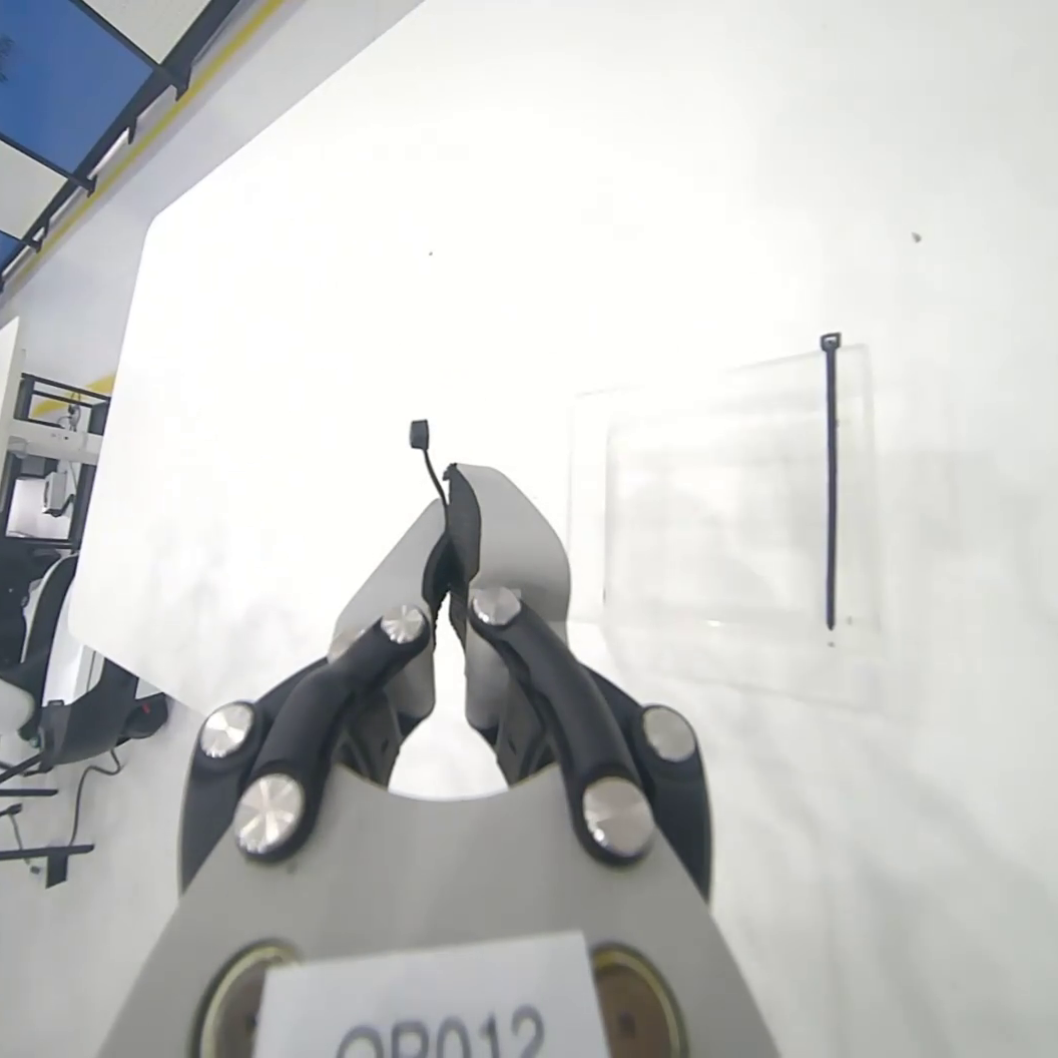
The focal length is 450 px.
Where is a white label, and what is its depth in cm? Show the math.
Position in the image: (504, 997)
Edge pixels: (262, 995), (595, 995)
Size in the image = 595 - 262 = 333 px
Actual size ≈ 3.3 cm
Distance from the camera = focal length × actual size / size in the image = 450 × 3.3 / 333 = 4.5 cm
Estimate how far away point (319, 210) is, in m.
0.383
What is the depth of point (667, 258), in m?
0.217
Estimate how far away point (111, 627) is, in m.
0.496
